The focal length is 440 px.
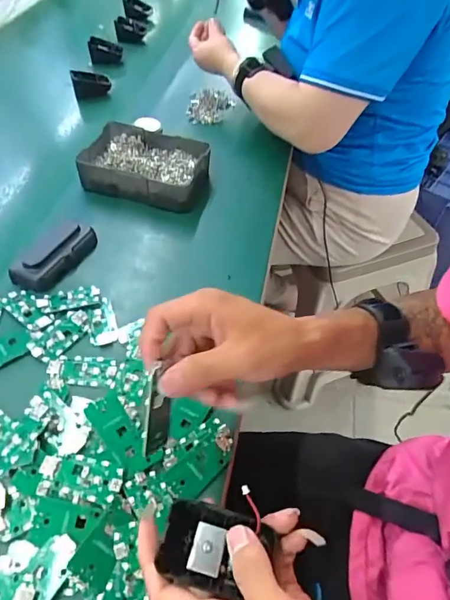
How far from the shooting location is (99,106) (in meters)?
0.824

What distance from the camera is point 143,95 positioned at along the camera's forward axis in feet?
3.038

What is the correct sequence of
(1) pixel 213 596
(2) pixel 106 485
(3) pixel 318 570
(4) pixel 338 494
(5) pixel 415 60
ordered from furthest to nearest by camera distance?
(5) pixel 415 60, (4) pixel 338 494, (3) pixel 318 570, (2) pixel 106 485, (1) pixel 213 596

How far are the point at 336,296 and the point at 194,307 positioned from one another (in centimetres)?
68.7

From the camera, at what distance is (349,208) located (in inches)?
31.21

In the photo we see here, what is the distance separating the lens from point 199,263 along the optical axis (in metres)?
0.573

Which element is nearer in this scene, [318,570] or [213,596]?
[213,596]

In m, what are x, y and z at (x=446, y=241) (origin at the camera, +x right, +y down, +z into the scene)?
(0.628, -0.165, 1.241)

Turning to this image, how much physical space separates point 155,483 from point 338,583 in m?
0.239

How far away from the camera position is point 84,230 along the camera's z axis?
533mm

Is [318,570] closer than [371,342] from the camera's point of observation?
No

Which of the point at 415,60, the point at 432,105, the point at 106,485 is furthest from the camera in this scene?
the point at 432,105

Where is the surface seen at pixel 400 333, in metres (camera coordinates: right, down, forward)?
(0.151, 0.029, 0.378)

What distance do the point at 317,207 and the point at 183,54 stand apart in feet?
1.485

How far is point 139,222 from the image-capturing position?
1.910 feet

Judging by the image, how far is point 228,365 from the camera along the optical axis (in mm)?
297

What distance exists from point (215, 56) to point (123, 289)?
46.8 centimetres

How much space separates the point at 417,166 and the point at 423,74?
151mm

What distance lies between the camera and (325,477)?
54.7cm

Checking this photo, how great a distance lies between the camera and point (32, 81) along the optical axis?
106.3 centimetres

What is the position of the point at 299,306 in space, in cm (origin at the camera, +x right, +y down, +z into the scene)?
(18.5, 1.7, 109.7)

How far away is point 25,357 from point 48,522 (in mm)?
163

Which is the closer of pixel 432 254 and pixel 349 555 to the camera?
pixel 349 555
